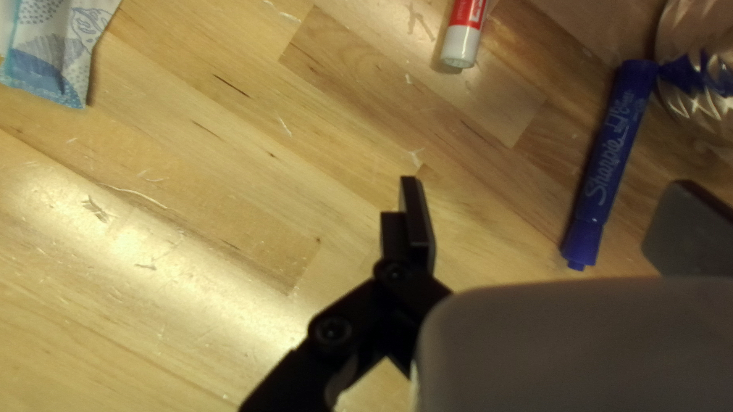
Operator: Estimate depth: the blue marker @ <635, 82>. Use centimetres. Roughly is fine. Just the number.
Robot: 22
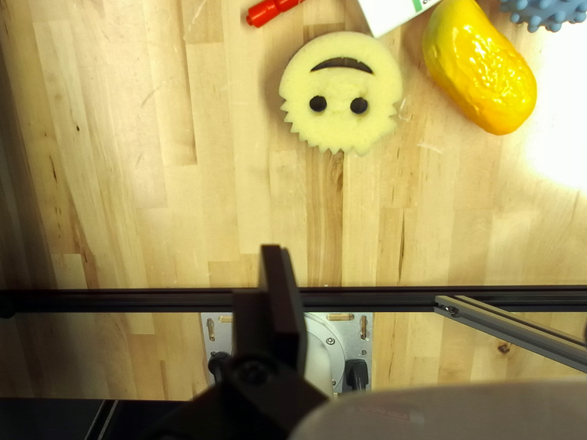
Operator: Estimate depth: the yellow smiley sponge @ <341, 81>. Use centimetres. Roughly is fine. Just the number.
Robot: 47
